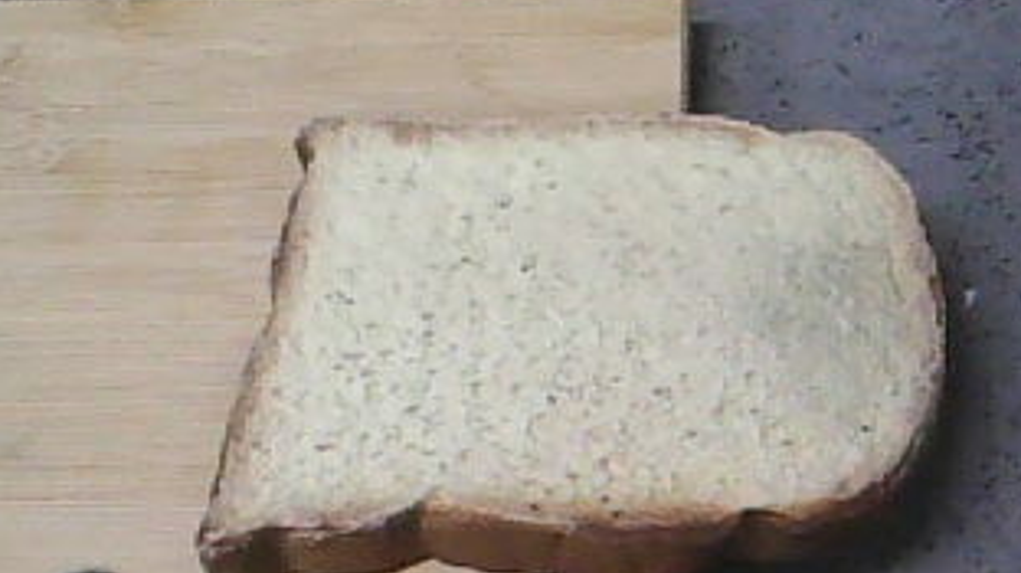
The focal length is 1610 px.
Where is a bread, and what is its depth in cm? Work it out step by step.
Position in the image: (593, 348)
Edges: (254, 355), (941, 346)
Span in the image = sqrt((941 - 254)^2 + (355 - 346)^2) = 687 px
Actual span ≈ 13.6 cm
Distance = focal length * actual span / span in the image = 1610 * 13.6 / 687 = 31.9 cm
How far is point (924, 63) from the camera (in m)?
0.411
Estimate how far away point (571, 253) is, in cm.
33.5
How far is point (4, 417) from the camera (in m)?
0.341
